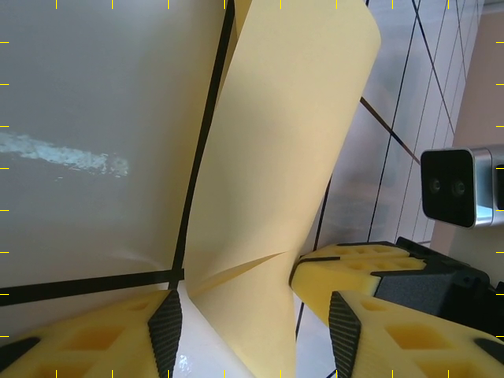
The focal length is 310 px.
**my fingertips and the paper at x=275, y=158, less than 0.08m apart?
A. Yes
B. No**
A.

